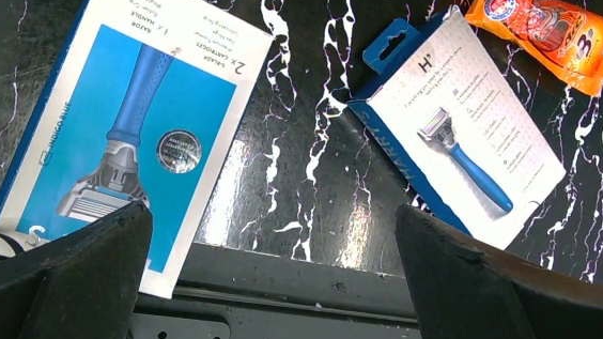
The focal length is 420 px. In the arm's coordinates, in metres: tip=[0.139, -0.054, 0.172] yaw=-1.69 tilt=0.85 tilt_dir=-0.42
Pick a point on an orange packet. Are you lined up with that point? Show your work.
Orange packet: at (575, 42)
Going straight down, the gripper lands at: (215, 177)
Offset right in the picture ≈ 0.333 m
Offset up in the picture ≈ 0.116 m
Picture right, in the arm's axes = (cos(yaw), sin(yaw)) = (cos(-1.69), sin(-1.69)) = (-0.119, -0.993)
Picture up, in the arm's axes = (-sin(yaw), cos(yaw)) = (0.993, -0.119)
Move = offset right * picture right + offset up * picture up = 0.333 * (-0.119, -0.993) + 0.116 * (0.993, -0.119) = (0.076, -0.344) m
New position = tip + move = (0.139, -0.054) + (0.076, -0.344) = (0.215, -0.398) m
Distance to move = sqrt(0.076^2 + (-0.344)^2) = 0.352 m
Lined up (within 0.02 m)? 0.352 >= 0.02, so no
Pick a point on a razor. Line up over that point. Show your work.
Razor: at (437, 131)
Going straight down, the gripper lands at: (215, 177)
Offset right in the picture ≈ 0.175 m
Offset up in the picture ≈ 0.033 m
Picture right, in the arm's axes = (cos(yaw), sin(yaw)) = (cos(-1.69), sin(-1.69)) = (-0.119, -0.993)
Picture up, in the arm's axes = (-sin(yaw), cos(yaw)) = (0.993, -0.119)
Move = offset right * picture right + offset up * picture up = 0.175 * (-0.119, -0.993) + 0.033 * (0.993, -0.119) = (0.012, -0.178) m
New position = tip + move = (0.139, -0.054) + (0.012, -0.178) = (0.151, -0.232) m
Distance to move = sqrt(0.012^2 + (-0.178)^2) = 0.178 m
Lined up before the move (within 0.02 m)? 0.178 >= 0.02, so no
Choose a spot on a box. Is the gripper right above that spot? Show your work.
Box: at (138, 111)
Going straight down, the gripper lands at: (215, 177)
Offset right in the picture ≈ -0.047 m
Offset up in the picture ≈ 0.043 m
Picture right, in the arm's axes = (cos(yaw), sin(yaw)) = (cos(-1.69), sin(-1.69)) = (-0.119, -0.993)
Picture up, in the arm's axes = (-sin(yaw), cos(yaw)) = (0.993, -0.119)
Move = offset right * picture right + offset up * picture up = -0.047 * (-0.119, -0.993) + 0.043 * (0.993, -0.119) = (0.048, 0.042) m
New position = tip + move = (0.139, -0.054) + (0.048, 0.042) = (0.187, -0.012) m
Distance to move = sqrt(0.048^2 + 0.042^2) = 0.064 m
Lined up (within 0.02 m)? 0.064 >= 0.02, so no
